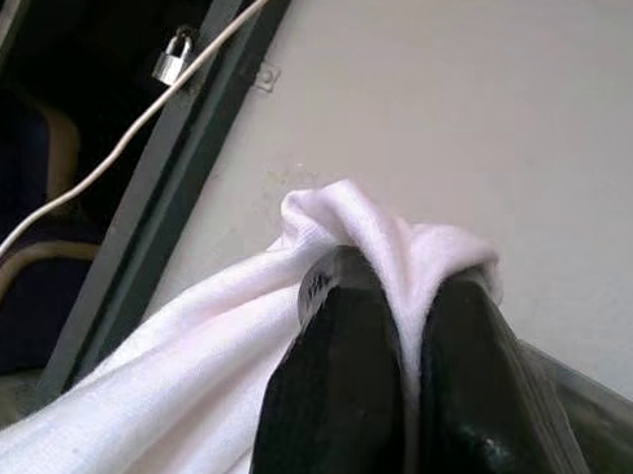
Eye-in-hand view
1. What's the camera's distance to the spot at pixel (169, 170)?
I'd say 78.7 centimetres.
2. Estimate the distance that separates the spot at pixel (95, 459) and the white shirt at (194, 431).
Approximately 1.6 centimetres.
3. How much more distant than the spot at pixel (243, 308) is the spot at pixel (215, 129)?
Approximately 64.2 centimetres.
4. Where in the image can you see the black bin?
No black bin in view, so I can't say.
